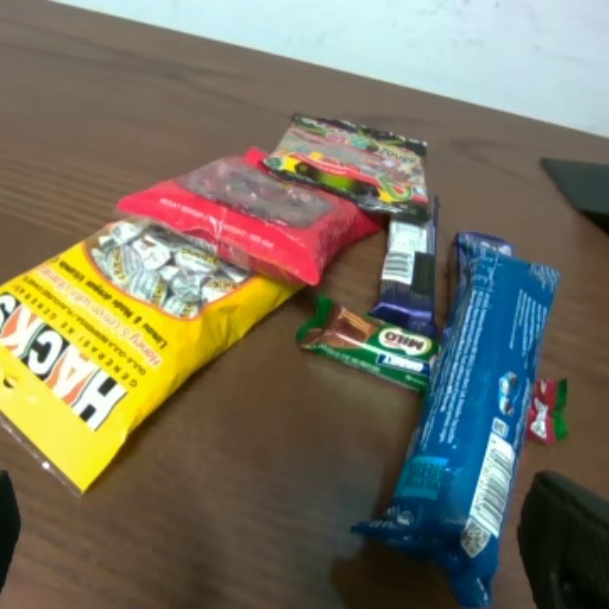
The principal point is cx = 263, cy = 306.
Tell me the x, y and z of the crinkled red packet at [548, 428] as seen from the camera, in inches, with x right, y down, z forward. (5.6, 2.4, 10.7)
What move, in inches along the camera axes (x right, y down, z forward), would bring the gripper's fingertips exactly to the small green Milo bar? (2.6, -0.4, 7.4)
